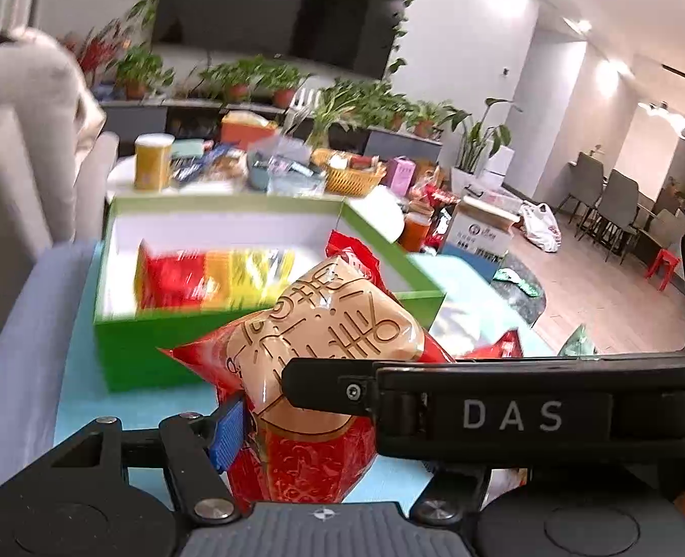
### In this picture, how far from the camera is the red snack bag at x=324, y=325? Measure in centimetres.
14.5 centimetres from the camera.

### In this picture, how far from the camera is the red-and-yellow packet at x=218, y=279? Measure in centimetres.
27.7 centimetres from the camera.

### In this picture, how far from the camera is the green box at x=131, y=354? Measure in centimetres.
20.7 centimetres from the camera.

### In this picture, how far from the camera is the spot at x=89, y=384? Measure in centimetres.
22.0 centimetres from the camera.

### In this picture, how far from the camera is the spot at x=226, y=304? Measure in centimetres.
26.8 centimetres from the camera.

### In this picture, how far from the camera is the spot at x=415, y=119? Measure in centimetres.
260.5 centimetres from the camera.

